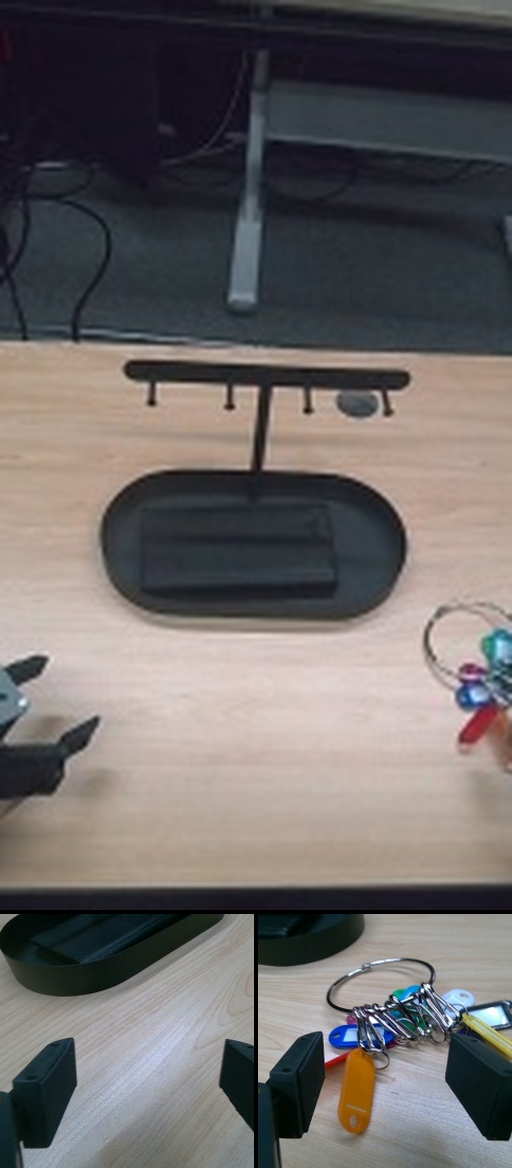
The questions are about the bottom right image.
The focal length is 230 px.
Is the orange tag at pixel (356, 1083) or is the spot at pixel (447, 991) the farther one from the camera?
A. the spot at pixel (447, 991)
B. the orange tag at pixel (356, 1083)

A

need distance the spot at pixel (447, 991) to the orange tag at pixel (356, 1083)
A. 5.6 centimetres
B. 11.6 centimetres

B

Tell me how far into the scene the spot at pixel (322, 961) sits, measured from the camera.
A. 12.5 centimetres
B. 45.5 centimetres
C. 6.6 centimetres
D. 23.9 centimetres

D

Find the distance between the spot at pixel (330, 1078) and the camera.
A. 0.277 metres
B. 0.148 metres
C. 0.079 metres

B

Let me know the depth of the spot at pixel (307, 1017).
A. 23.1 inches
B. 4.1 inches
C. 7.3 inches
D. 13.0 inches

C

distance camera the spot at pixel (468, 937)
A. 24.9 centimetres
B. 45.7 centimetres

A

